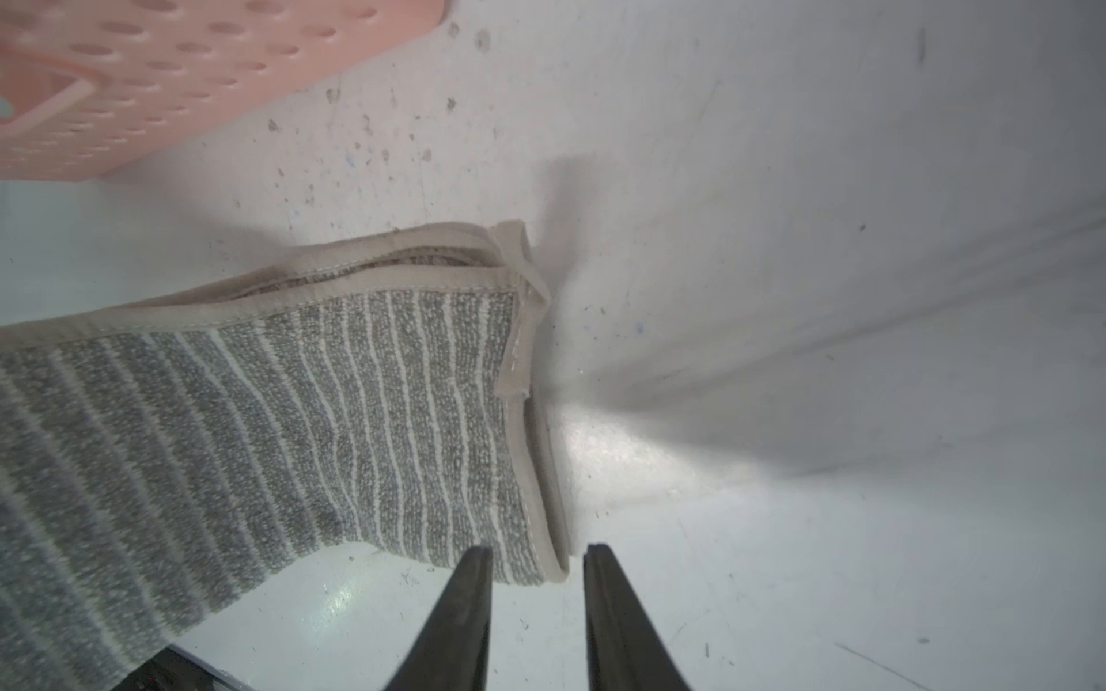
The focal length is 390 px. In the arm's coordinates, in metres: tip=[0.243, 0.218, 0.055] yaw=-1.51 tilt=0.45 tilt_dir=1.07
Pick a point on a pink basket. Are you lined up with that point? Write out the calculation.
Pink basket: pixel (121, 75)
Where the gripper would land: (590, 477)
Error right in the picture ~ -0.127 m
Error up in the picture ~ 0.115 m
Picture right, in the arm's axes = (cos(yaw), sin(yaw)) = (cos(-1.51), sin(-1.51)) = (0.061, -0.998)
Picture up, in the arm's axes = (-sin(yaw), cos(yaw)) = (0.998, 0.061)
Move = error right * picture right + error up * picture up = -0.127 * (0.061, -0.998) + 0.115 * (0.998, 0.061) = (0.107, 0.134) m
Goal = tip + move = (0.243, 0.218) + (0.107, 0.134) = (0.350, 0.352) m
Length of the move = sqrt(0.107**2 + 0.134**2) = 0.171 m
Lined up (within 0.02 m)? 0.171 >= 0.02, so no
